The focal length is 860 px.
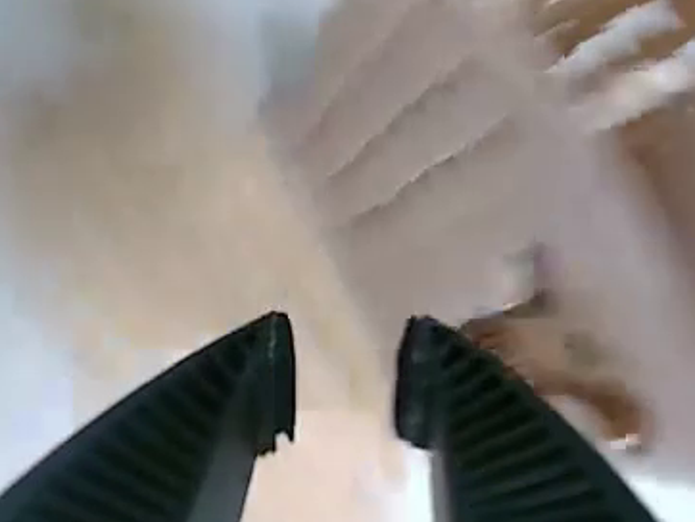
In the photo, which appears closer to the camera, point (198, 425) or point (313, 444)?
point (198, 425)

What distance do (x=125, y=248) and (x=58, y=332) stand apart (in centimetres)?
3.4

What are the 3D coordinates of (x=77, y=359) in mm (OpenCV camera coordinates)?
(-83, 30, 270)

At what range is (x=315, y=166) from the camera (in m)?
0.284

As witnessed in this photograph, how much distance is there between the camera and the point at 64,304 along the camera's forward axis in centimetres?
27.2

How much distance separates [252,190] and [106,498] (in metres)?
0.212

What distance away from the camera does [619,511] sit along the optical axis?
0.093 meters

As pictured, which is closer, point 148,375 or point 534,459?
point 534,459

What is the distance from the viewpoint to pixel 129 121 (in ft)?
0.956

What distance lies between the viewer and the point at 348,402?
0.292 m

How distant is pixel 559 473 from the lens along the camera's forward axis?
0.324 feet

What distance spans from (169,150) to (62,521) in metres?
0.216

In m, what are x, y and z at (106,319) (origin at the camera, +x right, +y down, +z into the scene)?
(-0.076, 0.018, 0.275)

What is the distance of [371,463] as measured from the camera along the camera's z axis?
0.290m

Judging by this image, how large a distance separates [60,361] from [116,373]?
1.7 centimetres

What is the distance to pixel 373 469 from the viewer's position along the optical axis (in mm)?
290

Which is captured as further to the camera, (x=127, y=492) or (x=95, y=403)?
(x=95, y=403)

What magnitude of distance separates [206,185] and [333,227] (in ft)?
0.151

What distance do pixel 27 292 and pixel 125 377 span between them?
0.040m

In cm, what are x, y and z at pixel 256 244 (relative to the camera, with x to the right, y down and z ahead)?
(-3.1, -0.6, 29.6)

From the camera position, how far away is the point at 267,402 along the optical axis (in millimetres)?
126
